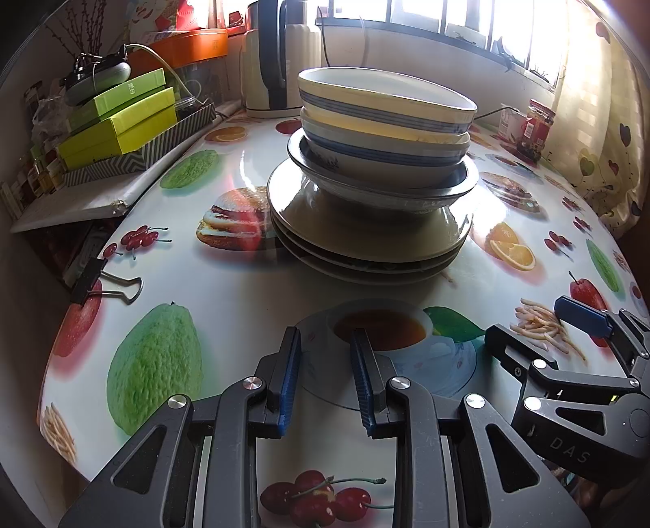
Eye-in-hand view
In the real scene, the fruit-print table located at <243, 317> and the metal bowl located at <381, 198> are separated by 0.101 metres, point to point.
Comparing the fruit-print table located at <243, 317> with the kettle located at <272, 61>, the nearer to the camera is the fruit-print table.
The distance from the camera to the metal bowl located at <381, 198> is 0.118 metres.
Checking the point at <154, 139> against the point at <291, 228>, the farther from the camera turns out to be the point at <154, 139>.
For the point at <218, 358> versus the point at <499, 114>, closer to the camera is the point at <218, 358>.
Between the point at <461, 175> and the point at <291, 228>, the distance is 0.112 metres.
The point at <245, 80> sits 0.337 metres from the camera.
